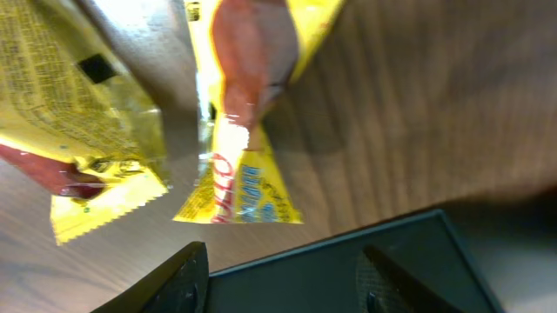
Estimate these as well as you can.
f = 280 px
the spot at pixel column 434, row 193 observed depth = 0.176 m
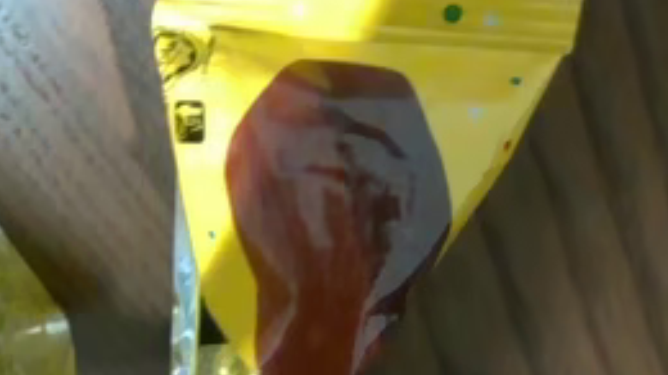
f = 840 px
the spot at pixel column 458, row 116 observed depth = 0.100 m
